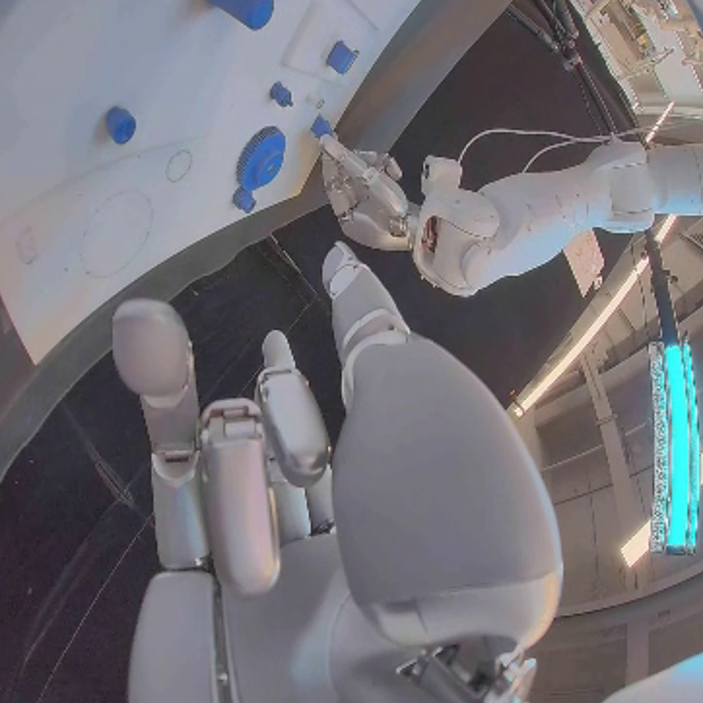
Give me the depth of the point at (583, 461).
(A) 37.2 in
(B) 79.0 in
(B)
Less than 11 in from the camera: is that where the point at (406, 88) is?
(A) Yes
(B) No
(B)
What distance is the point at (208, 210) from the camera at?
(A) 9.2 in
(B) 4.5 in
(A)
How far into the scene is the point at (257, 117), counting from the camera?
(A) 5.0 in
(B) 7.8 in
(B)
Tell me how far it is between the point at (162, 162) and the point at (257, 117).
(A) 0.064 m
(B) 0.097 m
(B)
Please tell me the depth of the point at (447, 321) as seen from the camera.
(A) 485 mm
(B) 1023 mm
(B)
